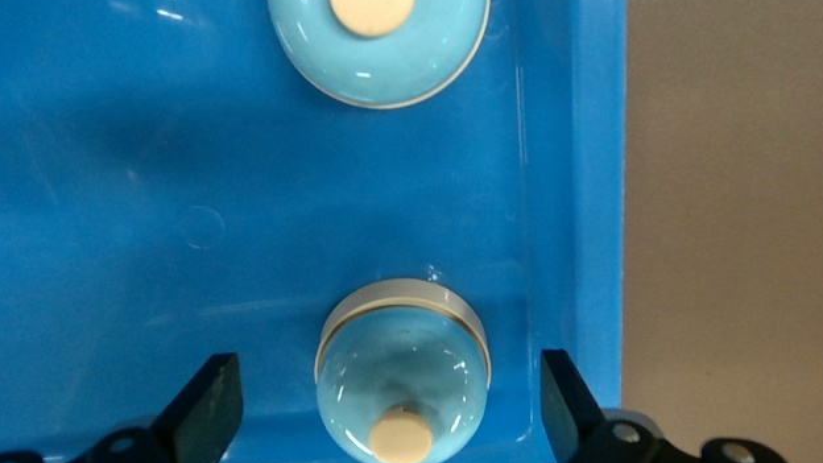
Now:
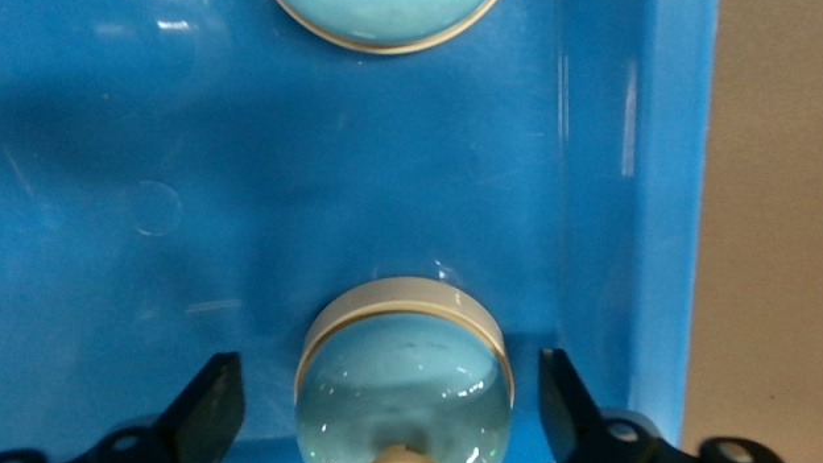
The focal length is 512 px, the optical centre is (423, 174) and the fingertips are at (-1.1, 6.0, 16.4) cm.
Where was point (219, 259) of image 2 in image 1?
[251, 267]
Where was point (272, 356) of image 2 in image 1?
[295, 345]
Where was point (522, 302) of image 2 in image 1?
[499, 292]
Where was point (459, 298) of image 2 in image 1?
[447, 296]
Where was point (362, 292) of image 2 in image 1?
[368, 290]
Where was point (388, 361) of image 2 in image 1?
[389, 344]
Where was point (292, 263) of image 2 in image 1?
[311, 268]
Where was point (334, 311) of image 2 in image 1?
[346, 306]
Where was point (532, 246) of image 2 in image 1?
[504, 250]
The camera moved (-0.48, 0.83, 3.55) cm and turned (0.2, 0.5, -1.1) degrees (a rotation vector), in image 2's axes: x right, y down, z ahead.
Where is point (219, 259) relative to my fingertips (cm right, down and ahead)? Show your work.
In image 1: (251, 267)
Lens distortion: small
Corrected for the turn = (251, 267) rotated by (-0.2, -0.5, 1.1) degrees = (244, 266)
Disparity in x = 244 - 219 = 25 px
Pixels from centre = 244 - 423 = -179 px
Depth = (focal length · move right - pixels from centre · move ahead) / disparity = (512 · (-0.48) - (-179) · 3.55) / 25 = (-245.76 - (-635.45)) / 25 = 389.69 / 25 = 15.6 cm
Right of the camera = (x - centre x) · depth / focal length = (219 - 423) · 15.6 / 512 = -6.2 cm
Down from the camera = (y - centre y) · depth / focal length = (259 - 174) · 15.6 / 512 = 2.6 cm
Offset = (right, down, depth) - fingertips = (-6.2, 2.6, 15.6) - (-1.1, 6.0, 16.4) = (-5.1, -3.4, -0.8) cm
Between the fingers? no
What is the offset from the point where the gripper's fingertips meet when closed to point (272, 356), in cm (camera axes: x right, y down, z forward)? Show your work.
In image 1: (295, 345)
Lens distortion: small
Corrected for the turn = (295, 345) rotated by (-0.2, -0.5, 1.1) degrees = (287, 345)
Disparity in x = 287 - 272 = 15 px
Pixels from centre = 287 - 423 = -136 px
Depth = (focal length · move right - pixels from centre · move ahead) / disparity = (512 · (-0.48) - (-136) · 3.55) / 15 = (-245.76 - (-482.8)) / 15 = 237.04 / 15 = 15.8 cm
Right of the camera = (x - centre x) · depth / focal length = (272 - 423) · 15.8 / 512 = -4.7 cm
Down from the camera = (y - centre y) · depth / focal length = (356 - 174) · 15.8 / 512 = 5.6 cm
Offset = (right, down, depth) - fingertips = (-4.7, 5.6, 15.8) - (-1.1, 6.0, 16.4) = (-3.6, -0.4, -0.6) cm
Between the fingers? maybe
